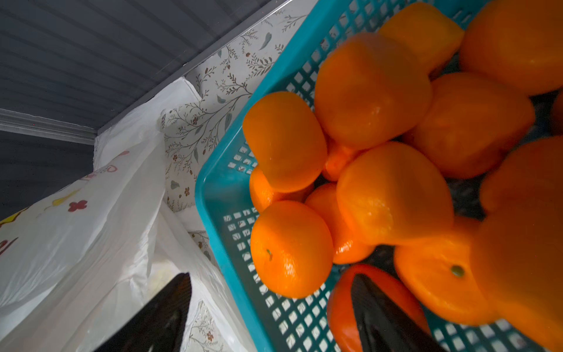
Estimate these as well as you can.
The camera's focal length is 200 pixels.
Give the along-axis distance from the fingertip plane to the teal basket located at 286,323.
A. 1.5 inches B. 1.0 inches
A
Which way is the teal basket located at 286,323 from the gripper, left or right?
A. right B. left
A
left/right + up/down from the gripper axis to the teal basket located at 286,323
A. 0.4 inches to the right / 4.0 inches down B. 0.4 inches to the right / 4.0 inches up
A
